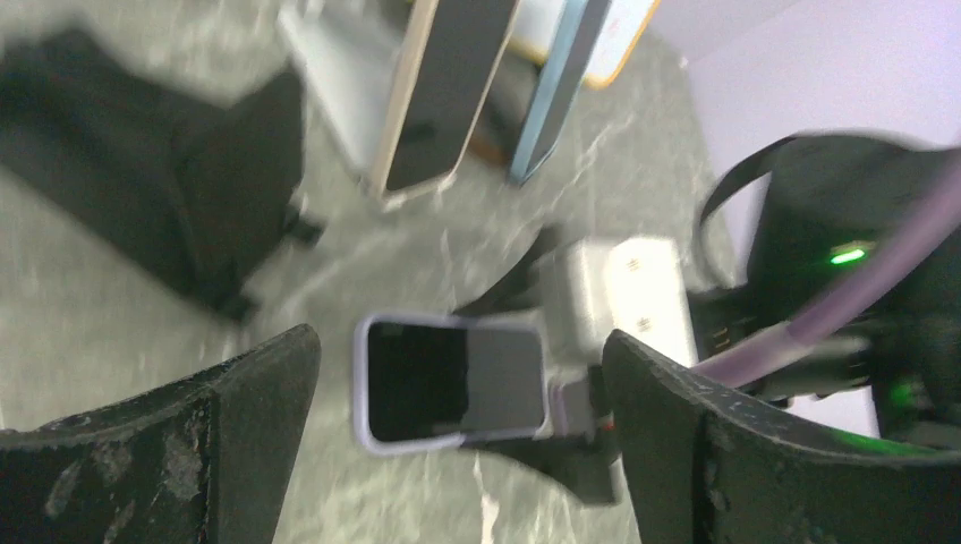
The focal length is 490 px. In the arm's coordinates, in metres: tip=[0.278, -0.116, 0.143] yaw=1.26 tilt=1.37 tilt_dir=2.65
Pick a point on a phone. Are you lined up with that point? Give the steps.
Phone: pixel (449, 371)
Going straight down, the gripper lands at: (280, 388)
Error right in the image ~ 0.099 m
Error up in the image ~ 0.023 m
Image right, in the arm's axes = (cos(yaw), sin(yaw)) = (cos(1.26), sin(1.26)) = (0.306, 0.952)
Image up, in the arm's axes = (-sin(yaw), cos(yaw)) = (-0.952, 0.306)
Move = error right * image right + error up * image up = 0.099 * (0.306, 0.952) + 0.023 * (-0.952, 0.306) = (0.008, 0.101) m
New position = tip + move = (0.278, -0.116) + (0.008, 0.101) = (0.286, -0.015) m
Length of the move = sqrt(0.008**2 + 0.101**2) = 0.101 m
Lined up (within 0.02 m)? 0.101 >= 0.02, so no
